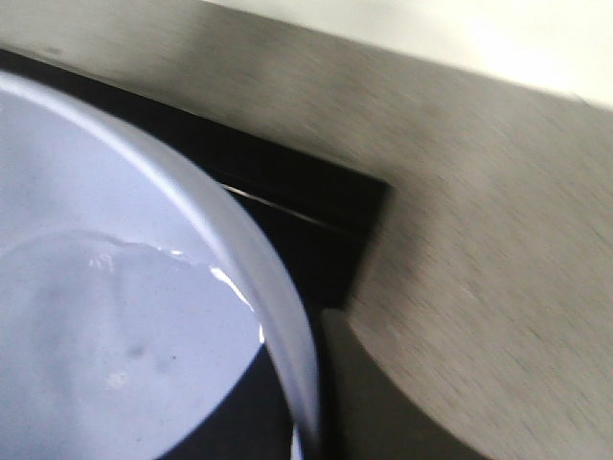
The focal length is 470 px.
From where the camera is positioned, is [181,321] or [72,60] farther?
[72,60]

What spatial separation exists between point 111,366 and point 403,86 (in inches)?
12.05

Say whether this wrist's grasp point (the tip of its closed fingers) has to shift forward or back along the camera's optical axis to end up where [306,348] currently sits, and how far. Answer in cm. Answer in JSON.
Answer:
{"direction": "back", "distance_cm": 2.2}

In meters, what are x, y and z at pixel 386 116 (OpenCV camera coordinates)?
(0.060, -0.081, 0.368)

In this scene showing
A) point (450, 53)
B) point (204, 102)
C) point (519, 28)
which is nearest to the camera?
point (519, 28)

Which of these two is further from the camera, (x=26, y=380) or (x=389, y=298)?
(x=389, y=298)

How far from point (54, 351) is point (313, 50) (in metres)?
0.324

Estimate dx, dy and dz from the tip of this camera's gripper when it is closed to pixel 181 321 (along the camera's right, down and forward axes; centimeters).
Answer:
(-3.9, -0.2, 2.3)

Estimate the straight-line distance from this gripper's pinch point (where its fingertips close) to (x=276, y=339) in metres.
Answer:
0.022

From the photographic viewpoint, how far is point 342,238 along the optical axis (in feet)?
1.121

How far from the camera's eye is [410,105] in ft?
1.203

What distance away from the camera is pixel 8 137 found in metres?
0.111

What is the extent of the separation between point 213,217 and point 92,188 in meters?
0.057

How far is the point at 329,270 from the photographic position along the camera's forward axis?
13.26 inches

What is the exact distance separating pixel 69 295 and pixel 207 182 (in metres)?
0.065

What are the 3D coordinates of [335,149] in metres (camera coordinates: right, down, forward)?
(0.020, -0.055, 0.367)

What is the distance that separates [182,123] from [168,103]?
0.028m

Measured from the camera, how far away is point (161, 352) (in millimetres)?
141

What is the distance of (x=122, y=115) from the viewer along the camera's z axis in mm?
409

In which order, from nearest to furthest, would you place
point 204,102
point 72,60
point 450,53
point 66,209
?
point 66,209, point 450,53, point 204,102, point 72,60

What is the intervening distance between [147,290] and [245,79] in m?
0.298

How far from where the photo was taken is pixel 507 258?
32.4 cm

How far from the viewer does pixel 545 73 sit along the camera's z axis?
350 mm

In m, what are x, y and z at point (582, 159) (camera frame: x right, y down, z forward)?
(0.192, -0.043, 0.333)

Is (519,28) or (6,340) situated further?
(519,28)

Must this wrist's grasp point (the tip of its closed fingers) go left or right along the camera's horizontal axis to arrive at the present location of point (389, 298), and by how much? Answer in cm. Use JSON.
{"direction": "right", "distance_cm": 5.5}

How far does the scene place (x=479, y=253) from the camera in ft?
1.074
